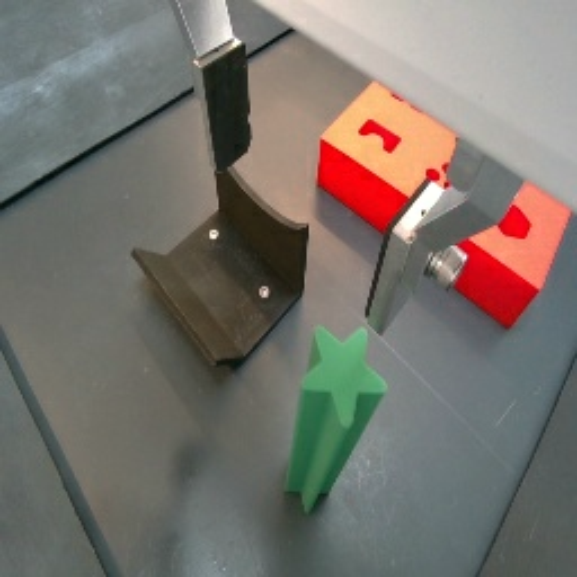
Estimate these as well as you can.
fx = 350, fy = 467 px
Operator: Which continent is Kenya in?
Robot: Africa
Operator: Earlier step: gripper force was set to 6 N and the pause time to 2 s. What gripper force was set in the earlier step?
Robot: 6 N
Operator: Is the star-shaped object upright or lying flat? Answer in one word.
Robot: Upright
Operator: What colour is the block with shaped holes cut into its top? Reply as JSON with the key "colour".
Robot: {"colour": "red"}
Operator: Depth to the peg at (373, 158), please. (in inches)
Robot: 14.0 inches
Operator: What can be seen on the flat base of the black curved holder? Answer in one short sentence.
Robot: Two shiny screw heads are visible on it.
